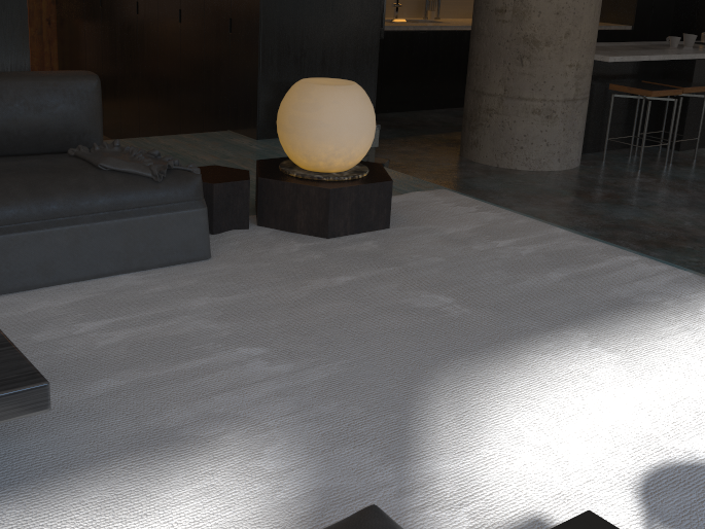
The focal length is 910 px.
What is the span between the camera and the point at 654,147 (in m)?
9.07

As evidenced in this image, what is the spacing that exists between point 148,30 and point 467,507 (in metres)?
5.81

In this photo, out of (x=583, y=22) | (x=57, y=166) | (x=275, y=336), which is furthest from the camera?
(x=583, y=22)

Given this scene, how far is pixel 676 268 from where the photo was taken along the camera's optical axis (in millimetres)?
3953

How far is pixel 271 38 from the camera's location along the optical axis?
591 centimetres

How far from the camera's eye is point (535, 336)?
313 cm

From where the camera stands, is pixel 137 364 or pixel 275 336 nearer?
pixel 137 364

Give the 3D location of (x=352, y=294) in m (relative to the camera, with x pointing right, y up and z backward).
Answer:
(0.00, -0.11, -3.40)

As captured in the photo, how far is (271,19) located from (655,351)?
146 inches

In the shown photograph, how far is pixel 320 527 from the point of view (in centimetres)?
204

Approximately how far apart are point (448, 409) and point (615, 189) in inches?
201

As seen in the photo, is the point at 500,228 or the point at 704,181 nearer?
the point at 500,228

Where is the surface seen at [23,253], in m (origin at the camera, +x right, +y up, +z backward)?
(-1.16, 0.04, -3.22)

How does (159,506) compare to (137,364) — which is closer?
(159,506)

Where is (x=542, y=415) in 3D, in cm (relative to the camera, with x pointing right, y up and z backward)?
(54, -43, -260)

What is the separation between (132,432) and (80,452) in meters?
0.15

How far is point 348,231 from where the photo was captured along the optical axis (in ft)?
13.5

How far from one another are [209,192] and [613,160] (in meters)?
5.39

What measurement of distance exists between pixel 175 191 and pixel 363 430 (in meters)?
1.49

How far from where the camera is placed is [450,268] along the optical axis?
3759 millimetres

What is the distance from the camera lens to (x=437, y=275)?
3.67 metres

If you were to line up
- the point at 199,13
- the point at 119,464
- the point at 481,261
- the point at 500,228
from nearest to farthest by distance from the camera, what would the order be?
the point at 119,464, the point at 481,261, the point at 500,228, the point at 199,13

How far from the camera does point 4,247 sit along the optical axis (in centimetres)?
318
